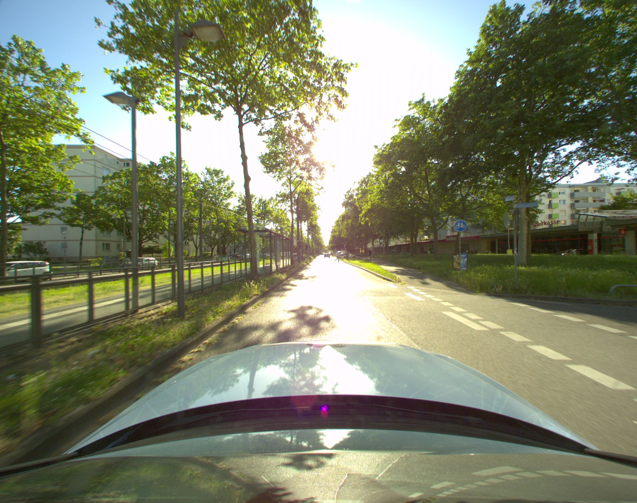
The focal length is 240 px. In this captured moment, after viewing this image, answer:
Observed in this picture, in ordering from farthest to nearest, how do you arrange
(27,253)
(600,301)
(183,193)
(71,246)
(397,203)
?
(71,246) → (27,253) → (397,203) → (600,301) → (183,193)

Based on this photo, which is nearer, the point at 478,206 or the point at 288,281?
the point at 288,281

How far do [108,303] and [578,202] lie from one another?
307ft

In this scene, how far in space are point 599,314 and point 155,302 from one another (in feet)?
33.0

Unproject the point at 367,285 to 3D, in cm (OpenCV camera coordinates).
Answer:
(207, 162, 1119)

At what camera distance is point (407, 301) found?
7.14 meters

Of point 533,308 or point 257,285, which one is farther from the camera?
point 257,285

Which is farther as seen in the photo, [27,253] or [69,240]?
[69,240]

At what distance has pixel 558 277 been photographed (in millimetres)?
8428

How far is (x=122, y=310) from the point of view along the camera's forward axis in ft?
16.5

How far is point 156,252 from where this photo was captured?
5036 cm

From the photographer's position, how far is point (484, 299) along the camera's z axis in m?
7.47

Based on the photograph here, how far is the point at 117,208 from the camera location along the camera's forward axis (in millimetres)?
35955

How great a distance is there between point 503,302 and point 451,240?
172 feet

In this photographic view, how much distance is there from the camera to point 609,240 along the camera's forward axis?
27.3 meters

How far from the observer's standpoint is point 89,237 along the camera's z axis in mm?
41449

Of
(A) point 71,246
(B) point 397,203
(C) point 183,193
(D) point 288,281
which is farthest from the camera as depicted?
(A) point 71,246

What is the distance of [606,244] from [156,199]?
4992 cm

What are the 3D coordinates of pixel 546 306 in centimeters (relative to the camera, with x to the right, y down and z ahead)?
(589, 147, 629)

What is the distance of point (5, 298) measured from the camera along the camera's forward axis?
28.5 feet

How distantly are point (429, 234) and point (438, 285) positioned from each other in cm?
4634

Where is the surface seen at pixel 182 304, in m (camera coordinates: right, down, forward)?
(-3.40, 1.31, 5.79)

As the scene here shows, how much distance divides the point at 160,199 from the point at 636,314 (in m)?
29.1
